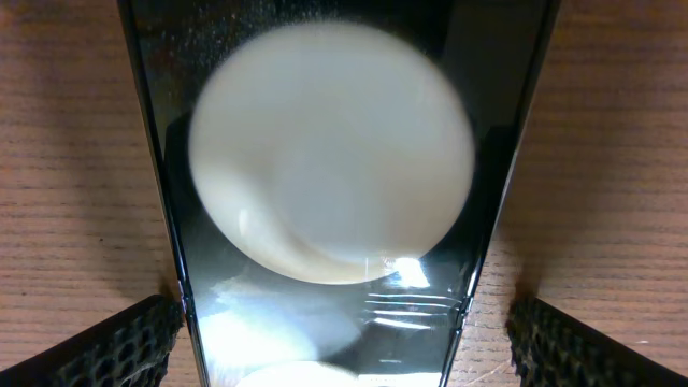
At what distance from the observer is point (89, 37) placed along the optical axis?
6.5 centimetres

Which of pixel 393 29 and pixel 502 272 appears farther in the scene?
pixel 502 272

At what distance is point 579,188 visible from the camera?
0.254 feet

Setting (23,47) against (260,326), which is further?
(260,326)

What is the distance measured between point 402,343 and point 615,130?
2.75 inches

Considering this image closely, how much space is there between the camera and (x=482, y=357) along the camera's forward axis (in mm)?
102

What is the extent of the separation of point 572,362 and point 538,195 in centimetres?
3.6

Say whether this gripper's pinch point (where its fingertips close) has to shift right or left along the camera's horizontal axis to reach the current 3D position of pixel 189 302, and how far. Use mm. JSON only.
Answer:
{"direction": "left", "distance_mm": 38}

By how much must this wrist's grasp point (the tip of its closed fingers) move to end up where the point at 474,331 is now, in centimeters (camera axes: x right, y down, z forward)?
(3.7, 0.5, 0.2)

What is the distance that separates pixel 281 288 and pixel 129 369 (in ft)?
0.128

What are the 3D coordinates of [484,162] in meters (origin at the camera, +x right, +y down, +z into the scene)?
(0.028, -0.006, 0.071)

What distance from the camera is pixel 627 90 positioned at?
0.068m

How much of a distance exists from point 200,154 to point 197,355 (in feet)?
0.202

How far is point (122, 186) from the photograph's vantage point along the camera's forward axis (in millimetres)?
79

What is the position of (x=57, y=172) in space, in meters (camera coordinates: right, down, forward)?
(-0.065, -0.005, 0.078)

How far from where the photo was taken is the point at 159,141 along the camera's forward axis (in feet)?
0.224

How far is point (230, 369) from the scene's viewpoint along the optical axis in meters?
0.097

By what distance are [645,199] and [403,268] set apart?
0.187 ft

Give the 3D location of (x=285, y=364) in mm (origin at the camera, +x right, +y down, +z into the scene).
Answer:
(-17, 47, 95)

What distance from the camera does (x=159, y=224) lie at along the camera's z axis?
0.274 ft

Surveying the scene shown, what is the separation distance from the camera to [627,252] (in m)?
0.085

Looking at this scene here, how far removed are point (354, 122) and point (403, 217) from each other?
0.89 inches

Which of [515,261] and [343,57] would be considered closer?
[343,57]

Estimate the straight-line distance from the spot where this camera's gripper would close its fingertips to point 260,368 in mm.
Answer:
27
